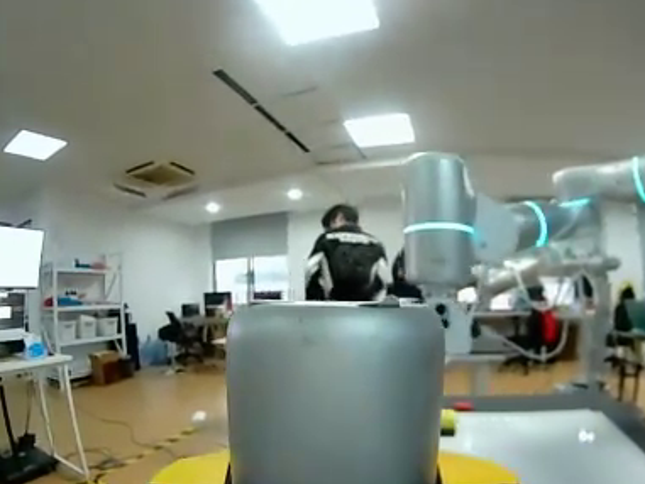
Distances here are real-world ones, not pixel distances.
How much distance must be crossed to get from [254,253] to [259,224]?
1.539 feet

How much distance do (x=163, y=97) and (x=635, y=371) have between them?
420.6cm

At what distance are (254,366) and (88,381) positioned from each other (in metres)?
4.872

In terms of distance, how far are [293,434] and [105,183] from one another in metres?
4.958

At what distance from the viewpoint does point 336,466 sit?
0.061m

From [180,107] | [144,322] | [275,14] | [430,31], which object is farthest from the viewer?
[144,322]

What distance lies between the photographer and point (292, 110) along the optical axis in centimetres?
302.9

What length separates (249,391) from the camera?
0.226 ft

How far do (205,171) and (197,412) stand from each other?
2765 millimetres

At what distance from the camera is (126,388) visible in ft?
11.241

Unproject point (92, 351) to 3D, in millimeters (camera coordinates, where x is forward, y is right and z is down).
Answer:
(3910, -3099, 1313)

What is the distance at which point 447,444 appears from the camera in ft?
1.650

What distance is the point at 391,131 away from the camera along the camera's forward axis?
3.380 metres

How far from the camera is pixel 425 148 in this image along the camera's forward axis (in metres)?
3.766

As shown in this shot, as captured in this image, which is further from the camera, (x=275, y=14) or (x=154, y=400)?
(x=154, y=400)

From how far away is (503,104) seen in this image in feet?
8.905

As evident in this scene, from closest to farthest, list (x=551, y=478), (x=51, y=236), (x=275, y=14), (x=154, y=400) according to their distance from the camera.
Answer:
1. (x=551, y=478)
2. (x=275, y=14)
3. (x=154, y=400)
4. (x=51, y=236)

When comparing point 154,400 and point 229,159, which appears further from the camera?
point 229,159

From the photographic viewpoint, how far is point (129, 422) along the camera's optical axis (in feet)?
7.878

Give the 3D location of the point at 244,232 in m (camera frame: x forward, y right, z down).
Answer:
(5.767, -1.264, -0.170)

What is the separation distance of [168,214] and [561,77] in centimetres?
535.9

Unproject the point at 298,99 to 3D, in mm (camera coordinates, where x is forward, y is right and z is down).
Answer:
(2855, -206, -1212)

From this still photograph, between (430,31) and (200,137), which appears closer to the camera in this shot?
(430,31)
